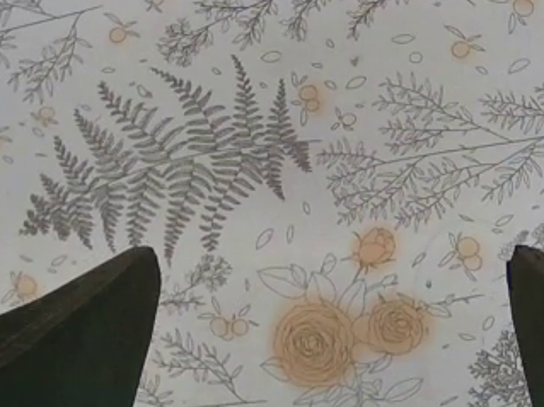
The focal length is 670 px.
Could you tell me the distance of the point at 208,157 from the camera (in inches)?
13.58

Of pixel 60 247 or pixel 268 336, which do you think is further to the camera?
pixel 60 247

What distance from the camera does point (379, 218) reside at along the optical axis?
327mm

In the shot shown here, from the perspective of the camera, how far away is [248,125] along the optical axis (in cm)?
34.1

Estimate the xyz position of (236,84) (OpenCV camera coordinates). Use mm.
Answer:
(-18, -61, 343)

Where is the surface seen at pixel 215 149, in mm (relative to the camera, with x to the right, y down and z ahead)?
(-28, -28, 344)

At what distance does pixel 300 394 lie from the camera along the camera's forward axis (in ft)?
1.09

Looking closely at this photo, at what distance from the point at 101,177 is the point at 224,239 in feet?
0.24

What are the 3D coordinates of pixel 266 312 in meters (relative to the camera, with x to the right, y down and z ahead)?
(-0.002, 0.054, 0.338)

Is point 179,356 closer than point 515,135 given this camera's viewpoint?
No

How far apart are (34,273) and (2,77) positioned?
0.347 ft

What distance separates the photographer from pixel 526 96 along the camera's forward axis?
314mm

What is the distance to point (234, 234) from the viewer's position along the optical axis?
0.34 metres

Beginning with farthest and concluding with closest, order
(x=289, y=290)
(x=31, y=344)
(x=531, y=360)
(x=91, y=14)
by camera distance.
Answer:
(x=91, y=14)
(x=289, y=290)
(x=531, y=360)
(x=31, y=344)

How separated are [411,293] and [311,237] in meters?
0.06

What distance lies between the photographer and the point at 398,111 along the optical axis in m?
0.33

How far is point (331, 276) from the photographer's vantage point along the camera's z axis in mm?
331

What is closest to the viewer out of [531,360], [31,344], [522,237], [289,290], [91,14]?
[31,344]

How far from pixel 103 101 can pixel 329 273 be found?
0.485 ft

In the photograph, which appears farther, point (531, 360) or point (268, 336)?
point (268, 336)

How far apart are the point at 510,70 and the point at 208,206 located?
6.48 inches

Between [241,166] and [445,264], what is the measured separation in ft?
0.37

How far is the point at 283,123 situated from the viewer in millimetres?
338
